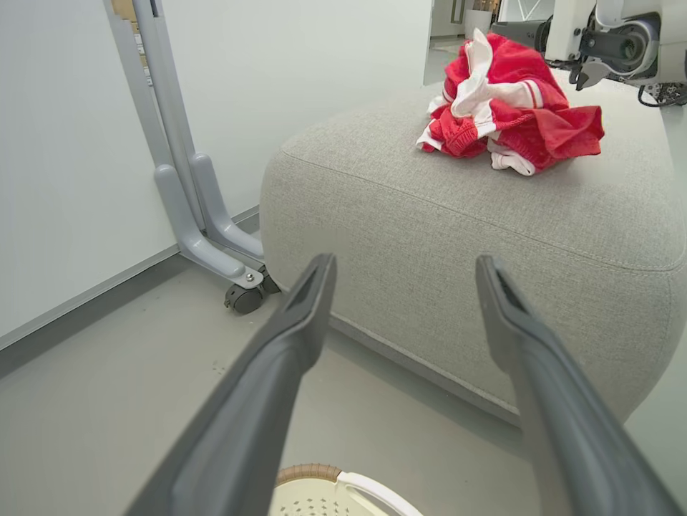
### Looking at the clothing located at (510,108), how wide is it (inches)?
5.5

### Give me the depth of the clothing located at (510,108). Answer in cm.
38.7

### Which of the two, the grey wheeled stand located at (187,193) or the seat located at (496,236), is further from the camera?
grey wheeled stand

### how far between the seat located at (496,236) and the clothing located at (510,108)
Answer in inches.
5.8

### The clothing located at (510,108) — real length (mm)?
198

